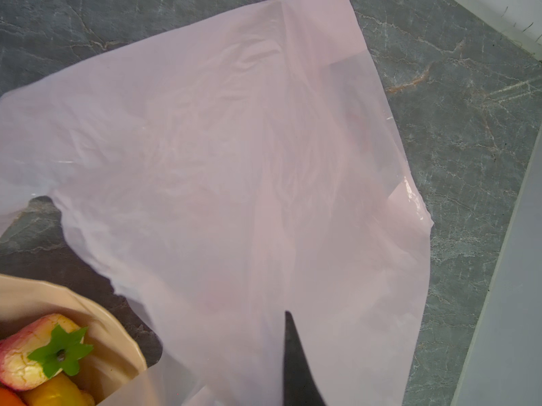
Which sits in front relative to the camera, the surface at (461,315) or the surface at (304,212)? I'd say the surface at (304,212).
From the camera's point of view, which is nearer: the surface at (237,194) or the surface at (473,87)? It's the surface at (237,194).
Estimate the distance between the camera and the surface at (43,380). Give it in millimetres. Looks like 188 millimetres.
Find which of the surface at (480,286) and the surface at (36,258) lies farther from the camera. I'd go with the surface at (480,286).
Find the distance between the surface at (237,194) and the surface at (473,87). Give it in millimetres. They're about 364 millimetres apart.
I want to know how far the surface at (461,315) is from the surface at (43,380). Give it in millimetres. approx 493 millimetres
